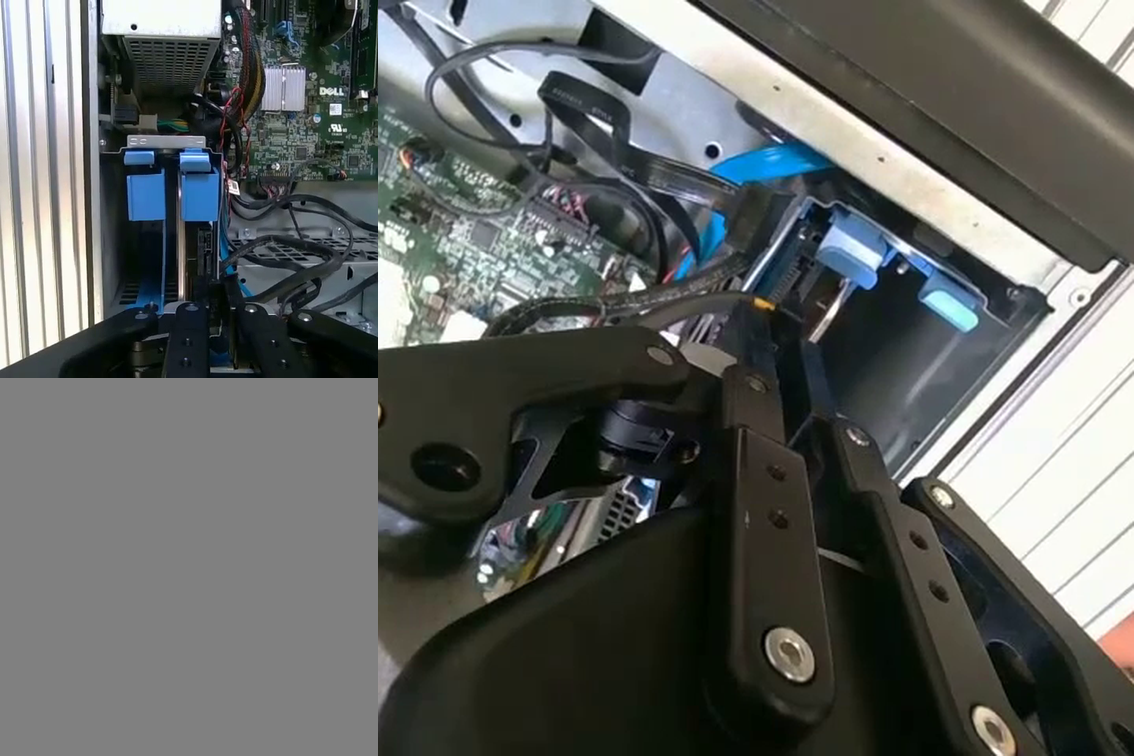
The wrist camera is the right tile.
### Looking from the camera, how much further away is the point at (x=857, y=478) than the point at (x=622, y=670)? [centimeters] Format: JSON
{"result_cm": 5.0}

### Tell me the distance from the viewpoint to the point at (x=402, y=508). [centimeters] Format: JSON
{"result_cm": 6.4}

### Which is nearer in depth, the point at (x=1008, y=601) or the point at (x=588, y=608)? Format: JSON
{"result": "point at (x=588, y=608)"}

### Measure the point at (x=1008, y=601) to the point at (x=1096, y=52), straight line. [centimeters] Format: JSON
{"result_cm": 26.9}

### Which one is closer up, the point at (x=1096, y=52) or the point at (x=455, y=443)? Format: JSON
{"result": "point at (x=455, y=443)"}

